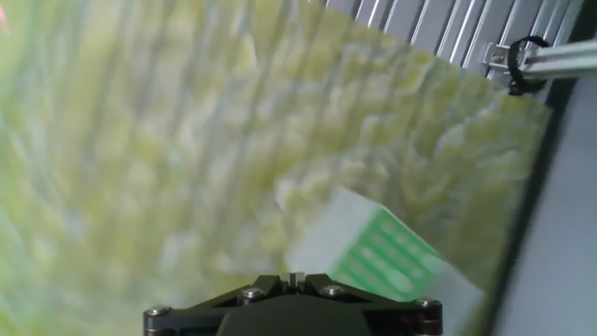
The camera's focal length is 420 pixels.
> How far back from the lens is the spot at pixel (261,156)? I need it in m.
Around 0.507 m
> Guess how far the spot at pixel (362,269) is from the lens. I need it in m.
Around 0.404 m
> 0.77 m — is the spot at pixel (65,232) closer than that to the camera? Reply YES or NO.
YES
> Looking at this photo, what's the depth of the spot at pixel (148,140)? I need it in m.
Around 0.477 m
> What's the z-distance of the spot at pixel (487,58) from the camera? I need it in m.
Around 0.553 m
